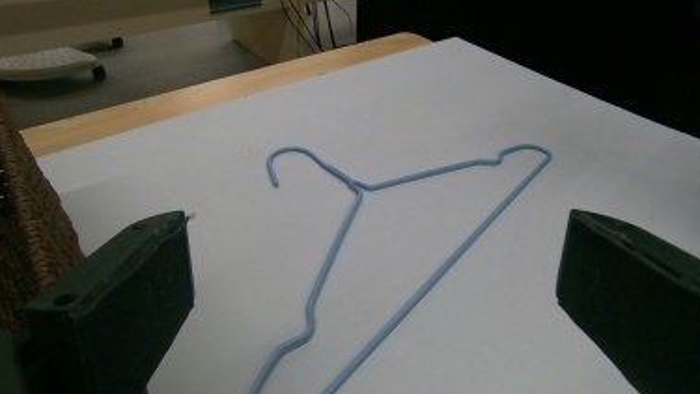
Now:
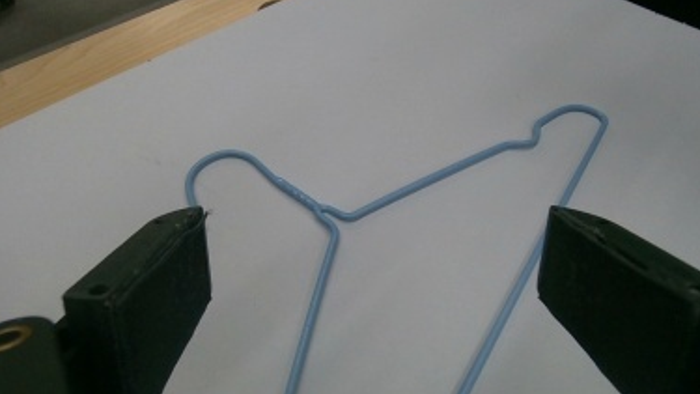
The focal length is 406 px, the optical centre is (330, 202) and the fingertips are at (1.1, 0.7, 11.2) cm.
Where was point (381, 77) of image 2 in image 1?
[397, 117]
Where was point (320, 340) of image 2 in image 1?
[342, 254]
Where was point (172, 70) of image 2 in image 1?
[259, 102]
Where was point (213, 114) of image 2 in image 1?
[285, 128]
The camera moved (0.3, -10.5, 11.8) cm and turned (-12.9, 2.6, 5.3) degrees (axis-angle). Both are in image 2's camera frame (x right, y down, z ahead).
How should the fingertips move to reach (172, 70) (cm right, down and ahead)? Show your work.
Match in image 1: (259, 102)
Lens distortion: small
Corrected for the turn = (259, 102) rotated by (12.9, -2.6, -5.3) degrees = (219, 5)
Disparity in y = 5 - 70 = -65 px
Pixels from centre = 5 - 202 = -197 px
Depth = (focal length · move down - pixels from centre · move ahead) / disparity = (406 · (-10.5) - (-197) · 11.8) / (-65) = (-4263 - (-2324.6)) / (-65) = -1938.4 / (-65) = 29.8 cm
Right of the camera ≈ -11.7 cm
Down from the camera ≈ -9.8 cm
From the fingertips = (right, down, depth) - fingertips = (-11.7, -9.8, 29.8) - (1.1, 0.7, 11.2) = (-12.8, -10.5, 18.6) cm
Between the fingers? no
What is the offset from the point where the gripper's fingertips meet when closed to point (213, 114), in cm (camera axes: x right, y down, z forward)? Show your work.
Match in image 1: (285, 128)
Lens distortion: small
Corrected for the turn = (285, 128) rotated by (12.9, -2.6, -5.3) degrees = (251, 33)
Disparity in y = 33 - 114 = -81 px
Pixels from centre = 33 - 202 = -169 px
Depth = (focal length · move down - pixels from centre · move ahead) / disparity = (406 · (-10.5) - (-169) · 11.8) / (-81) = (-4263 - (-1994.2)) / (-81) = -2268.8 / (-81) = 28.0 cm
Right of the camera = (x - centre x) · depth / focal length = (213 - 330) · 28.0 / 406 = -8.1 cm
Down from the camera = (y - centre y) · depth / focal length = (114 - 202) · 28.0 / 406 = -6.1 cm
From the fingertips = (right, down, depth) - fingertips = (-8.1, -6.1, 28.0) - (1.1, 0.7, 11.2) = (-9.2, -6.8, 16.8) cm
Between the fingers? no
